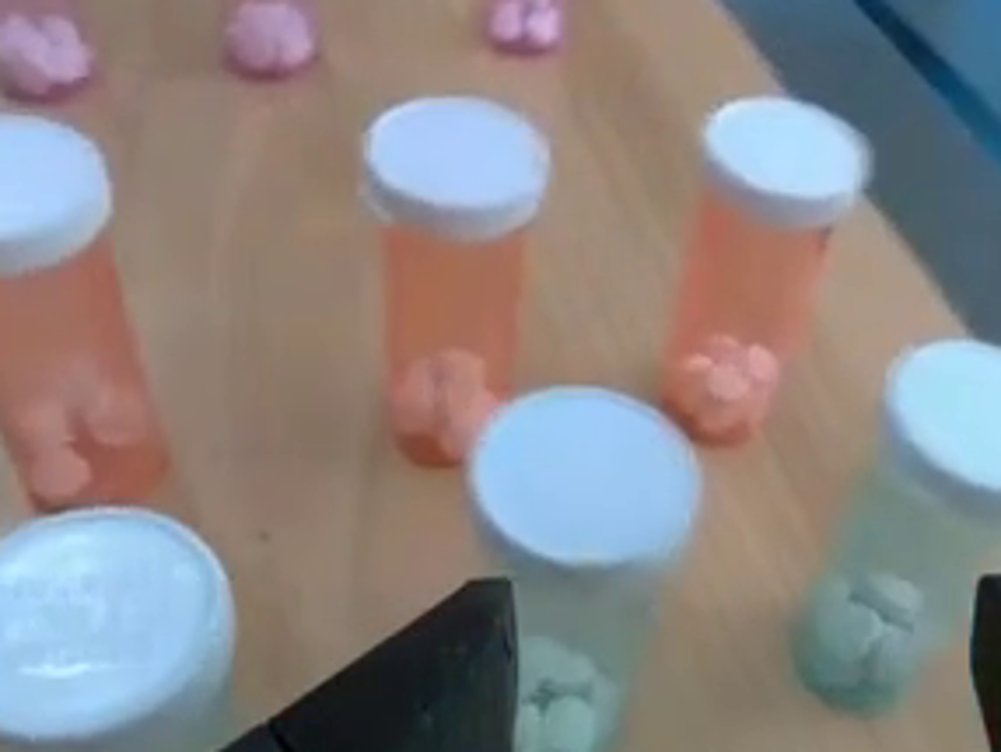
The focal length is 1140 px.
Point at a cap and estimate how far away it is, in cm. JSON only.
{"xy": [785, 152], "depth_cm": 18.2}
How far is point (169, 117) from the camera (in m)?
0.258
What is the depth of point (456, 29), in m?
0.299
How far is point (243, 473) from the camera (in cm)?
19.8
